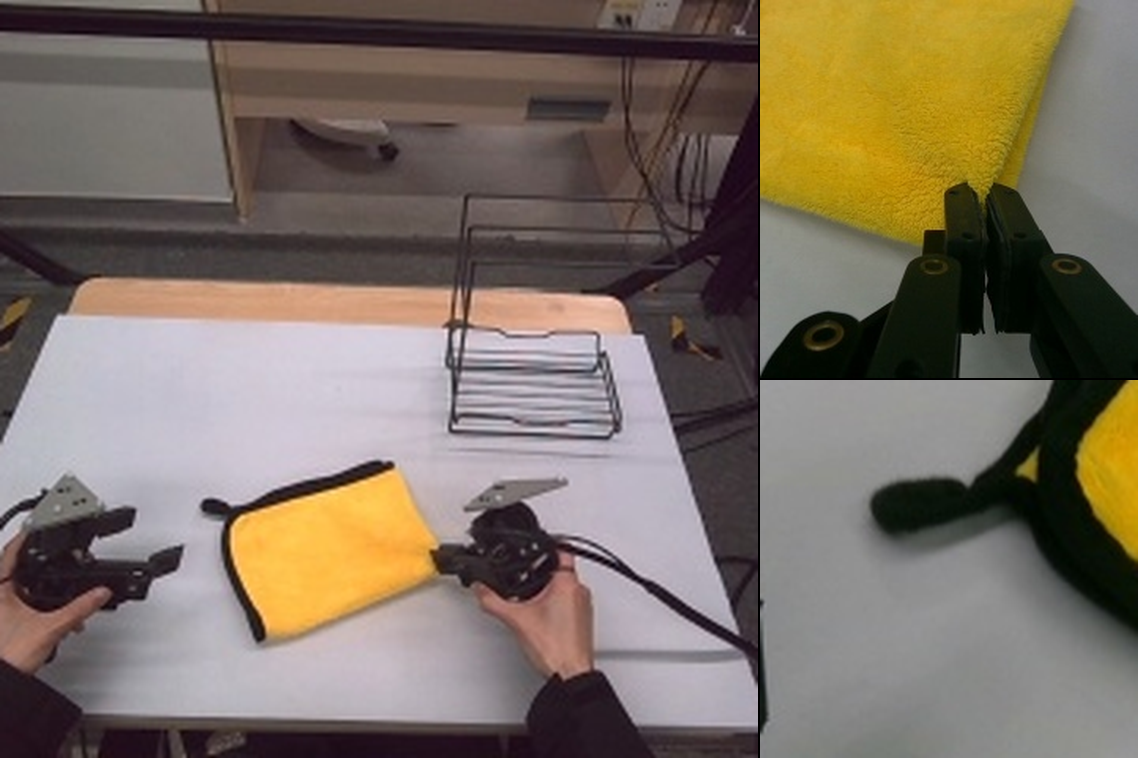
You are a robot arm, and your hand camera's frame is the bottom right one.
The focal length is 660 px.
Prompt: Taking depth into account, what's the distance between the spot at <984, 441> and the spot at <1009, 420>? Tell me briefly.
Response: About 1.4 cm apart.

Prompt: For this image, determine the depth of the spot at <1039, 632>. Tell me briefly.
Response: Roughly 17.2 cm from the viewpoint.

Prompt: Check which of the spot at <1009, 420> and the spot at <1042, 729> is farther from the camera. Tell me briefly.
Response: Farther: the spot at <1009, 420>

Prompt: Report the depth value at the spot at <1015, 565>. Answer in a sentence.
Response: It's 18.3 cm away.

